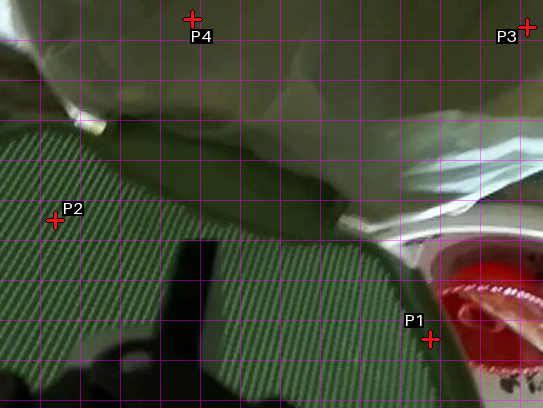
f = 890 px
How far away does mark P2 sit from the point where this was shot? 36.7 cm
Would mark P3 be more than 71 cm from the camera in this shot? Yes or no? No
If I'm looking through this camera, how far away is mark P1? 37.4 cm
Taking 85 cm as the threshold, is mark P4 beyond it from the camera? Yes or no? No
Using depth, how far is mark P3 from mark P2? 22.0 cm
